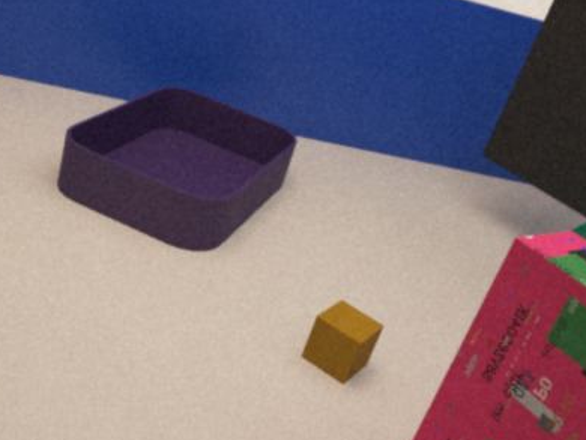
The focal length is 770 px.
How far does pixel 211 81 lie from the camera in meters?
1.077

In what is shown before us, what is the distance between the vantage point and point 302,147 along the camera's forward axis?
43.73 inches

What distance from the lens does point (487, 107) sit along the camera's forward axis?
1.188 meters

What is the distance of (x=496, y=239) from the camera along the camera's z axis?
1.026 meters

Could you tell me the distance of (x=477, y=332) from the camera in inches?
19.49

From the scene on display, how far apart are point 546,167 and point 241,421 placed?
0.578 m

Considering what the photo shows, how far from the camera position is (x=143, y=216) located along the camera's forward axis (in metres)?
0.754

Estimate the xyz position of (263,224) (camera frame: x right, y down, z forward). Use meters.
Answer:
(-0.033, 0.005, 0.859)

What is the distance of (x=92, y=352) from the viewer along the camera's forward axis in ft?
1.905

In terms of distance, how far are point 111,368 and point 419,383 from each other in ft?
0.893

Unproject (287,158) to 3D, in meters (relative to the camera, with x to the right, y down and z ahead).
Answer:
(-0.007, -0.074, 0.928)

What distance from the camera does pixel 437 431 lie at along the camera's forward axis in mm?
524

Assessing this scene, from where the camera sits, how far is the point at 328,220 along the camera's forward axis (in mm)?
922

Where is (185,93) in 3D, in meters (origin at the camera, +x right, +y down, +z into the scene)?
(-0.140, -0.164, 0.996)

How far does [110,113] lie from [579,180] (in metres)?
0.557
